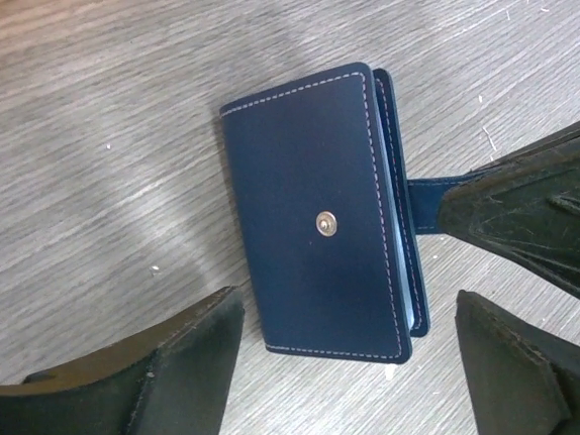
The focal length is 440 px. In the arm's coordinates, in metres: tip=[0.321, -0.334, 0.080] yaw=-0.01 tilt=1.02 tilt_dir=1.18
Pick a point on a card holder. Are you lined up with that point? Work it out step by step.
Card holder: pixel (312, 133)
Going straight down, the gripper lands at: (318, 292)
Offset right in the image ~ -0.008 m
Offset up in the image ~ 0.058 m
Image right, in the arm's axes = (cos(yaw), sin(yaw)) = (cos(-0.01), sin(-0.01)) = (1.000, -0.010)
Image up, in the arm's axes = (-sin(yaw), cos(yaw)) = (0.010, 1.000)
Move = offset right * image right + offset up * image up = -0.008 * (1.000, -0.010) + 0.058 * (0.010, 1.000) = (-0.007, 0.058) m
Target = tip + move = (0.321, -0.334) + (-0.007, 0.058) = (0.314, -0.276) m
Distance to move = sqrt((-0.007)**2 + 0.058**2) = 0.058 m
Lined up (within 0.02 m)? 0.058 >= 0.02, so no
